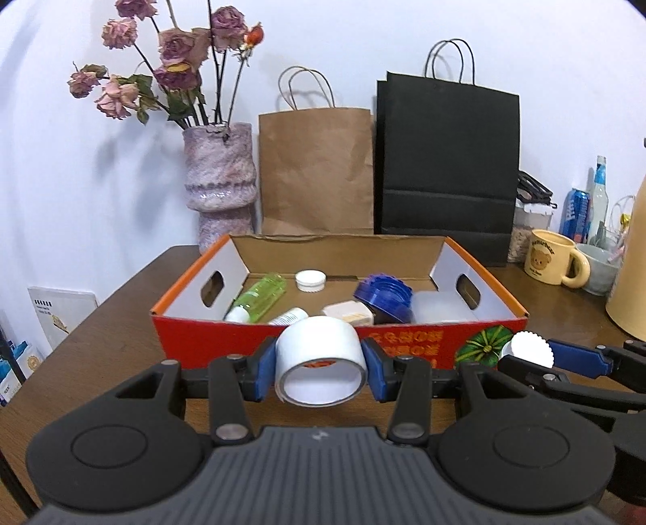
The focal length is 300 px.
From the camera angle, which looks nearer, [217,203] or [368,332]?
[368,332]

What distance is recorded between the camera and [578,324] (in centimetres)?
31.0

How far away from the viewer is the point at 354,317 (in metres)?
0.281

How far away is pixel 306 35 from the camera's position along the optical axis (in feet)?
1.493

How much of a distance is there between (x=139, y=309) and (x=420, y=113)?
517 mm

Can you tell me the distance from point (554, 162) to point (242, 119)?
0.710m

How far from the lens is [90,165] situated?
0.563 meters

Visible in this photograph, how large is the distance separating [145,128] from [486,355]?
0.729 meters

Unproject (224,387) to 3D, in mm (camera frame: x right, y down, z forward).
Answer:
(-28, 34, 80)

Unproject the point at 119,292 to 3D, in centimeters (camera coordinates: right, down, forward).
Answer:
(-32.6, 3.8, 40.7)

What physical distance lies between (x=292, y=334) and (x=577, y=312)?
454 millimetres

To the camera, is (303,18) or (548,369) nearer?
(548,369)

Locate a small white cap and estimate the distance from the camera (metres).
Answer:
[310, 280], 0.413 metres

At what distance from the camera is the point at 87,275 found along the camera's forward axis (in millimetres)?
689

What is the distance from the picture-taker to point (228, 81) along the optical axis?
0.496 meters

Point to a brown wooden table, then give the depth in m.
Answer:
(121, 331), 0.313 m

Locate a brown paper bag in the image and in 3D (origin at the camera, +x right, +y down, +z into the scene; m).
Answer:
(315, 170), at (-0.011, -0.172, 0.504)

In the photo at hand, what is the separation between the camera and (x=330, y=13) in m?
0.432

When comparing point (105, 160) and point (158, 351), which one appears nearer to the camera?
point (158, 351)

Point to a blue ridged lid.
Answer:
(384, 295)

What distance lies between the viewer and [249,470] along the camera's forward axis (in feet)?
0.152

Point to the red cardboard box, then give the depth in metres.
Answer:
[242,343], 0.227 metres

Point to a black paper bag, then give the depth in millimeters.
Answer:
(448, 162), 445 millimeters
